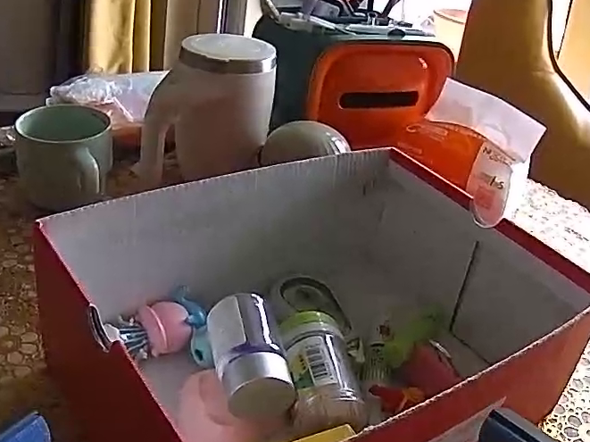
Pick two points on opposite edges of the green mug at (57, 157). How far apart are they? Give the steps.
Physical span ≈ 8.3 cm
Endpoints: (16, 157), (112, 157)
Apparent span = 112 − 16 = 96 px
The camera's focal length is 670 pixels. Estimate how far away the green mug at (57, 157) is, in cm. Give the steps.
Distance from the camera = focal length × physical span / apparent span = 670 × 8.3 / 96 = 57.9 cm
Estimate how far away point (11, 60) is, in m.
1.840
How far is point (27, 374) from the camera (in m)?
0.407
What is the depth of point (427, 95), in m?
0.697
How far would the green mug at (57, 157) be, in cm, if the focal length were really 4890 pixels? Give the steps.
Distance from the camera = focal length × physical span / apparent span = 4890 × 8.3 / 96 = 422.8 cm
